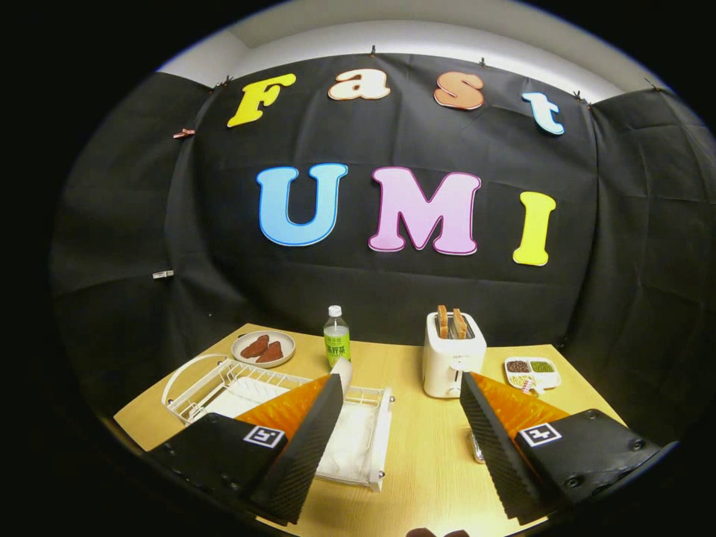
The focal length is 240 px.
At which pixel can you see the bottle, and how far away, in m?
[336,337], 0.527 m

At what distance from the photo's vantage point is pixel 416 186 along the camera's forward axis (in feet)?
2.321

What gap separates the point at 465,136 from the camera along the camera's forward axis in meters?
0.661

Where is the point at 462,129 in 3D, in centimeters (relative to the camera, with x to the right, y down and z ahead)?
(32.8, -56.3, 65.7)

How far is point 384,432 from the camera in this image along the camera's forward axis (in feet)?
1.151

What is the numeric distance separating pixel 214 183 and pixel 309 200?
0.445 m

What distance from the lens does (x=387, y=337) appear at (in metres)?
0.806

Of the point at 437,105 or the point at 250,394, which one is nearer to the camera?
the point at 250,394

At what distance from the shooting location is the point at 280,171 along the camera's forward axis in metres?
0.747

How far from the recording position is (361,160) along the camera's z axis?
2.345 feet

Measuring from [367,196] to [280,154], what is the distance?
37.3cm

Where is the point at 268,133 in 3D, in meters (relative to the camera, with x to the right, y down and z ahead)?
(-0.362, -0.566, 0.733)

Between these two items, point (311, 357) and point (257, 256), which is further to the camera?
point (257, 256)

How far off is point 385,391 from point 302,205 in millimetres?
653

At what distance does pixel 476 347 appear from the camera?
41.2 cm

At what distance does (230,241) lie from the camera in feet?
2.701

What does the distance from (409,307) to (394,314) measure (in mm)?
56

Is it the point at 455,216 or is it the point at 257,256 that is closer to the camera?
the point at 455,216
